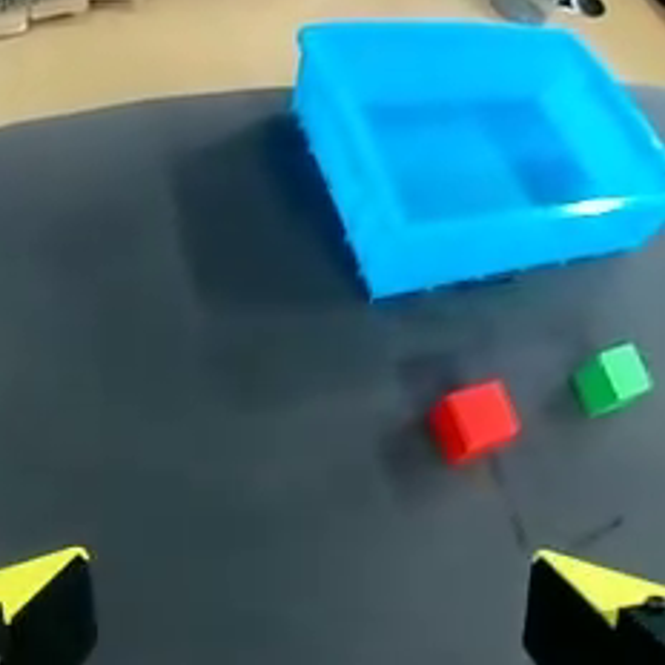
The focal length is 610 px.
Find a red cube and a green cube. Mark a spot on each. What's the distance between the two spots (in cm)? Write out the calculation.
Red cube: pixel (474, 419), depth: about 28.3 cm
Green cube: pixel (614, 376), depth: about 30.7 cm
Difference in the image plane: about 9.3 cm
Depth difference = 30.7 - 28.3 = 2.4 cm
Distance = sqrt(difference in the image plane^2 + depth difference^2) = sqrt(9.3^2 + 2.4^2) = 9.6 cm
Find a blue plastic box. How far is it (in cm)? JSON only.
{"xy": [482, 153], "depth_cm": 40.2}
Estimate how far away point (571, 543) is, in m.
0.290
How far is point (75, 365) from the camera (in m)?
0.295
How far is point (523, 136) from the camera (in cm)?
42.0
